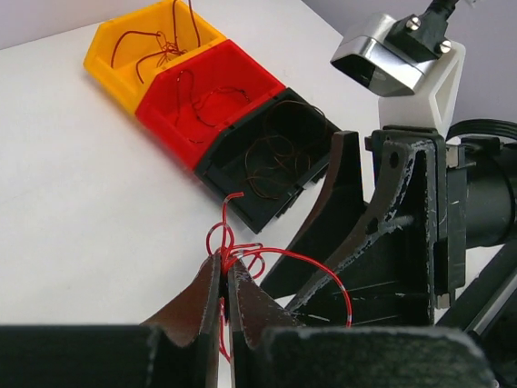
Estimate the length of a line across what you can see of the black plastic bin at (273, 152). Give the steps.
Real size ≈ 11.9 cm
Opposite edges: (237, 122), (302, 187)
Size in the image = √((302 - 237)² + (187 - 122)²) = 92 px
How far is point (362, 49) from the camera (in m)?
0.18
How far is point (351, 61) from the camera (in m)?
0.19
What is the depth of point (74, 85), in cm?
53.4
